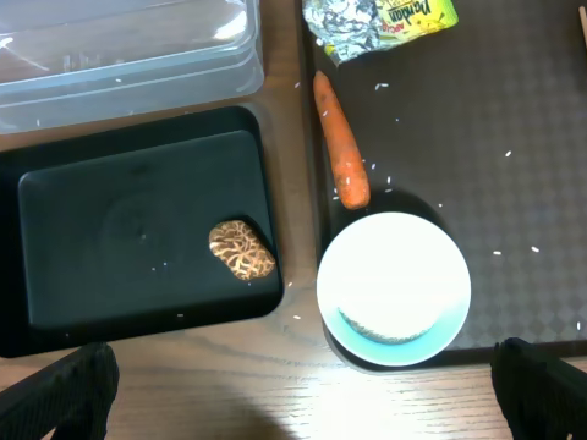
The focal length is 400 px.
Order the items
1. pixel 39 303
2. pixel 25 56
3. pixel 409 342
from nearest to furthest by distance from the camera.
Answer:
pixel 409 342, pixel 39 303, pixel 25 56

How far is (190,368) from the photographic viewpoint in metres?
0.370

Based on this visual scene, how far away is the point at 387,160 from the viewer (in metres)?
0.367

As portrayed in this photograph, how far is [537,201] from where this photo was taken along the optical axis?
348 mm

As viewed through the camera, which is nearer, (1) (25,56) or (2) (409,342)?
(2) (409,342)

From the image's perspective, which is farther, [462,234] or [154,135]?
[154,135]

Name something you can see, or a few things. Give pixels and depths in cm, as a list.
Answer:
- carrot [341,141]: 35.1 cm
- small light-blue bowl [394,287]: 34.3 cm
- black tray [58,281]: 39.1 cm

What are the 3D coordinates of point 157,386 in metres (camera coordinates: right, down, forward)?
(-0.127, 0.155, 0.371)

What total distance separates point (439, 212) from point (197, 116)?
0.239 m

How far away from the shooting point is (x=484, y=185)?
35.5 cm

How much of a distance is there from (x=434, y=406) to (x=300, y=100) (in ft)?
1.001

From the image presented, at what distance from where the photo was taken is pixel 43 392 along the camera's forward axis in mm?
71

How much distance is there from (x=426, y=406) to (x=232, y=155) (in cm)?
28.8

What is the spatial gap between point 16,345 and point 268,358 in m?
0.235

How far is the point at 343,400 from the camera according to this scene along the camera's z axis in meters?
0.351

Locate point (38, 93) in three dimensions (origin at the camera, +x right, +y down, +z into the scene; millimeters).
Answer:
(-207, -103, 326)

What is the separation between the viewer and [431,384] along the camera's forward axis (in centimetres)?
34.4

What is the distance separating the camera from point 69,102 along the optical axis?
13.78 inches
